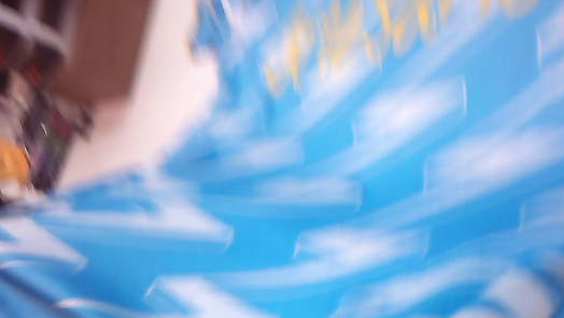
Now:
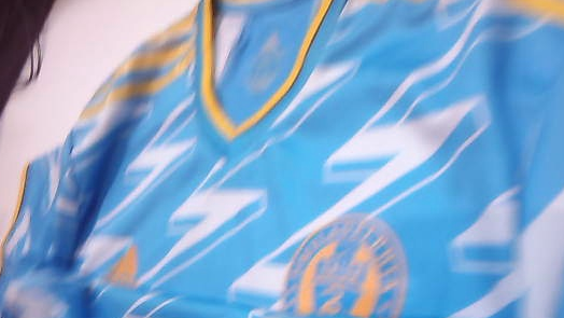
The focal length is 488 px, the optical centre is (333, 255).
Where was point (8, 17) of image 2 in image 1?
out of view
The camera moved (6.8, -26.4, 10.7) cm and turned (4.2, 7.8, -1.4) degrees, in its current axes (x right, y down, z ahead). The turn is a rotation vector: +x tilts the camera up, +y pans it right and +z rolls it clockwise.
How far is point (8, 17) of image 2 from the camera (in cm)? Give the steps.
Match in image 1: out of view, so can't triangulate
Estimated depth ~ 67.8 cm
